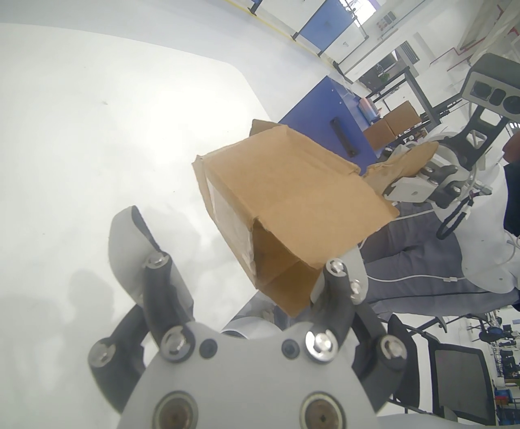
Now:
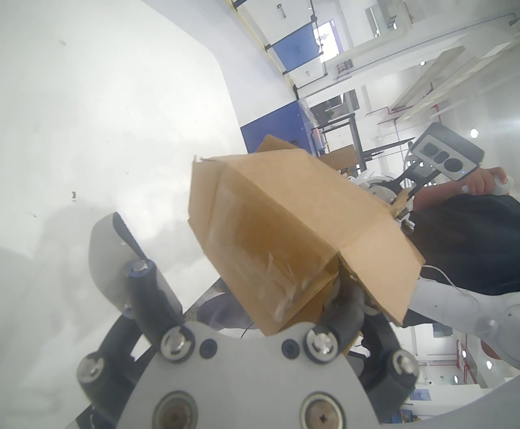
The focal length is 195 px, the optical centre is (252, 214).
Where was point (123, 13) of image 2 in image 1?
[145, 62]
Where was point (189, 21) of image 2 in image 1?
[215, 44]
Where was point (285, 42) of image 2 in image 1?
[312, 23]
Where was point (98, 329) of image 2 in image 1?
hidden
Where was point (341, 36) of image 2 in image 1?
out of view
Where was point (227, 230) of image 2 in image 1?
[221, 217]
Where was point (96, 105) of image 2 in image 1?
[140, 144]
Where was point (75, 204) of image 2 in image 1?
hidden
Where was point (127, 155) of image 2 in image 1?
[171, 177]
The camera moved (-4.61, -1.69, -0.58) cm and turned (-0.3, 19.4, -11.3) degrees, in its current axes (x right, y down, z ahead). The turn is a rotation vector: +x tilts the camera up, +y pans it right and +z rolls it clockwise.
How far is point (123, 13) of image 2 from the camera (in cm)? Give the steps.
Match in image 1: (145, 62)
Lens distortion: too large to triangulate
Depth by eye ≈ 31.6 cm
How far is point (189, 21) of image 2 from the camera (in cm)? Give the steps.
Match in image 1: (215, 44)
Lens distortion: too large to triangulate
Depth by eye ≈ 180.9 cm
